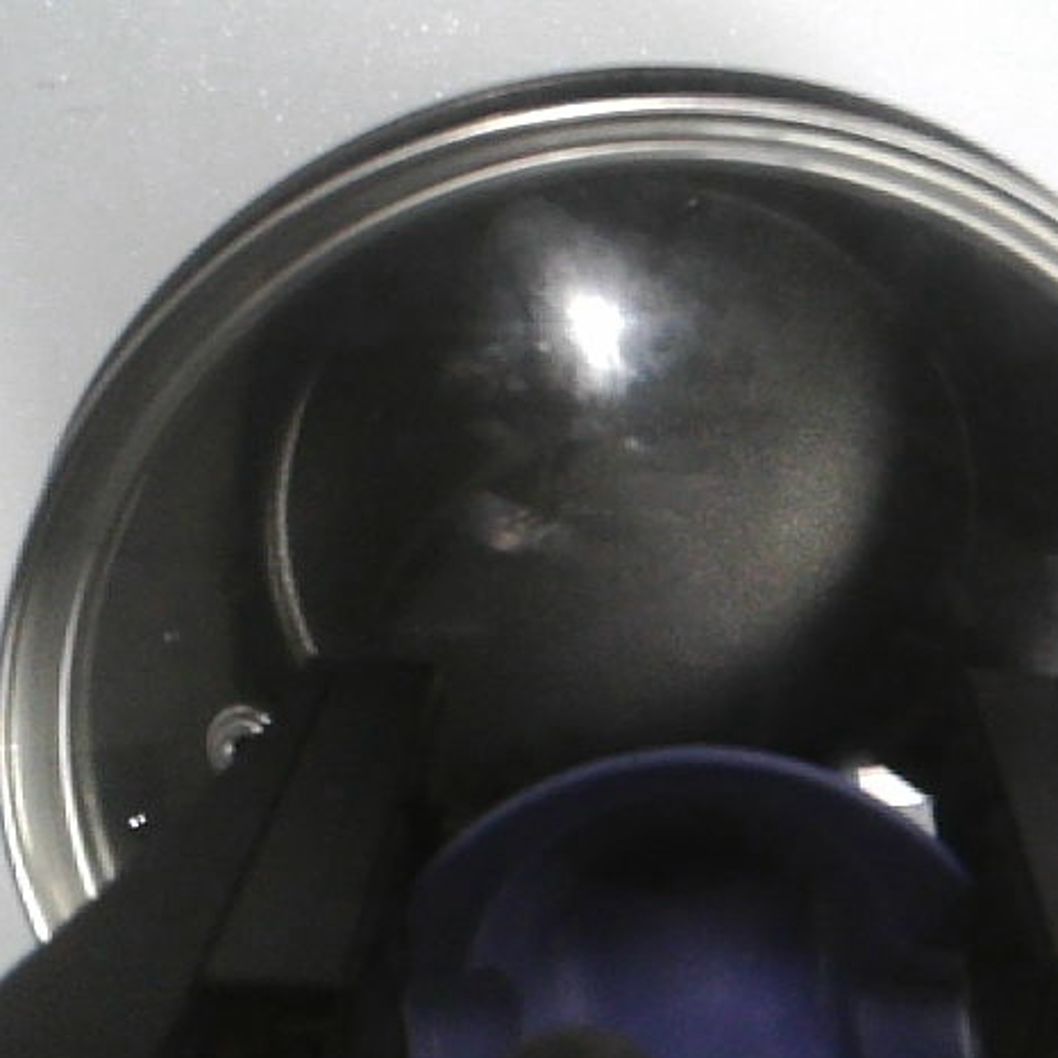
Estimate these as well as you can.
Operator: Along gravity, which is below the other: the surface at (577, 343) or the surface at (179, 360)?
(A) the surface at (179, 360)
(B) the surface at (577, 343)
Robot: (B) the surface at (577, 343)
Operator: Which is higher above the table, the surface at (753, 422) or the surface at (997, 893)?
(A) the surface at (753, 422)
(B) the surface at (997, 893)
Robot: (B) the surface at (997, 893)
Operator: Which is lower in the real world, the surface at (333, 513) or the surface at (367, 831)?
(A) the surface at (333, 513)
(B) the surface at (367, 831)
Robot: (A) the surface at (333, 513)
